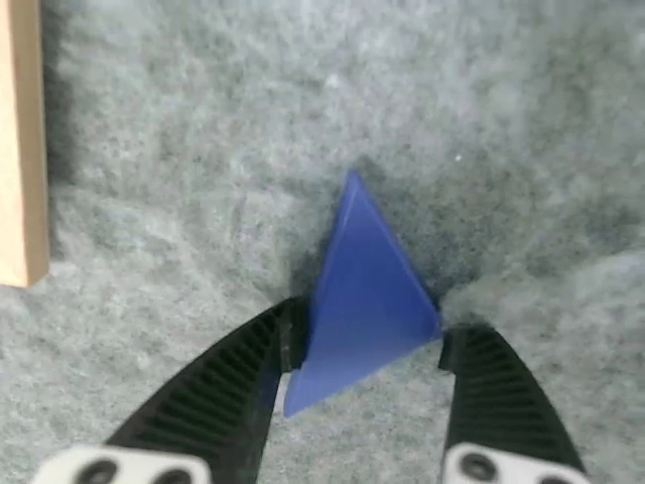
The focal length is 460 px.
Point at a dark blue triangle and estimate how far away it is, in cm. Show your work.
Pixel: (363, 283)
Edges: (313, 292), (439, 324)
Apparent size = sqrt((439 - 313)^2 + (324 - 292)^2) = 130 px
Real size ≈ 3.3 cm
Depth = focal length * real size / apparent size = 460 * 3.3 / 130 = 11.7 cm
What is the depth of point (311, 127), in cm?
9.9
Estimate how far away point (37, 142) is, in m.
0.097
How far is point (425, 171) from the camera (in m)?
0.103
